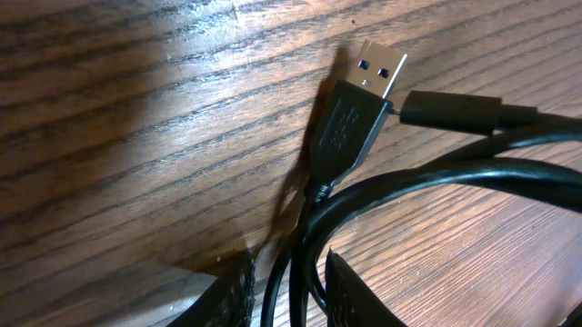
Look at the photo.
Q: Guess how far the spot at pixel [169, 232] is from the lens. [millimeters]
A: 79
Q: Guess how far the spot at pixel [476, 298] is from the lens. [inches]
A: 8.6
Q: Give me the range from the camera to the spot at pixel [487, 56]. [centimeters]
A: 12.5
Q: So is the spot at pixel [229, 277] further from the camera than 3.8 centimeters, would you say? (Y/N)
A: Y
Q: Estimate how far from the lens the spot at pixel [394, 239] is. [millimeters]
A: 135
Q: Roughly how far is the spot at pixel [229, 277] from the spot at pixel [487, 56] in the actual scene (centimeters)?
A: 13.4
